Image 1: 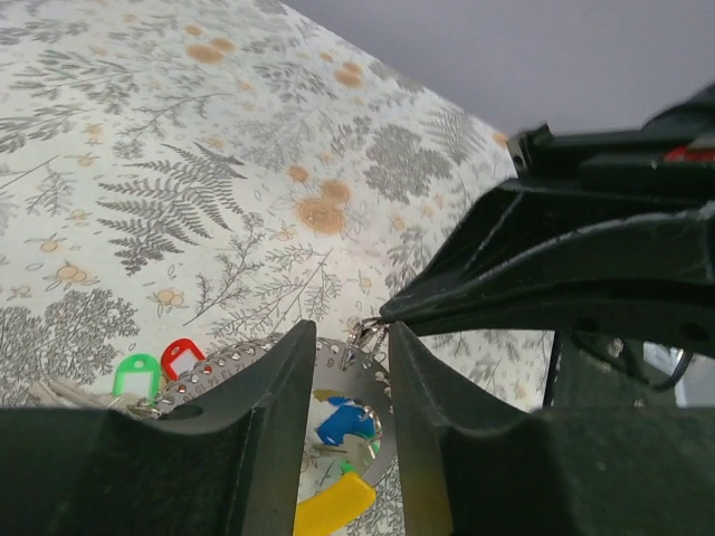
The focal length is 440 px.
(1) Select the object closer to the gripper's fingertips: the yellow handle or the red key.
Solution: the yellow handle
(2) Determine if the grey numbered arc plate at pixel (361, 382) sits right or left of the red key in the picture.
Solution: right
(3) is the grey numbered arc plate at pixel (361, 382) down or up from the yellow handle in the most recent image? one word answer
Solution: up
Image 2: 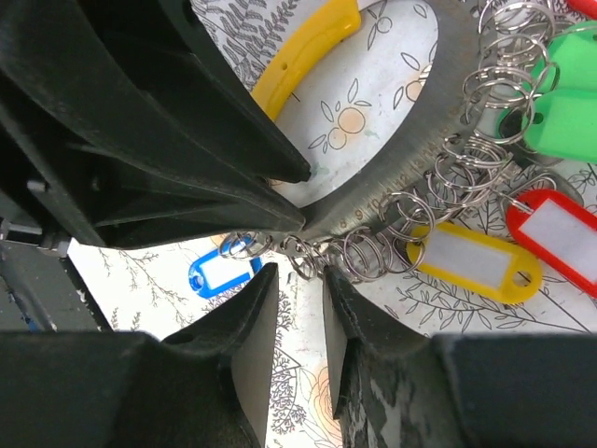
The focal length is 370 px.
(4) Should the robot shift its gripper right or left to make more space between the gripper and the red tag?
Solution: left
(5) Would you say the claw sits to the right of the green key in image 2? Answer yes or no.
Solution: no
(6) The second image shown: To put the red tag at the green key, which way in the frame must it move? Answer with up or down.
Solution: up
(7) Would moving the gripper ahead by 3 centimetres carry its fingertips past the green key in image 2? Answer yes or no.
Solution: yes
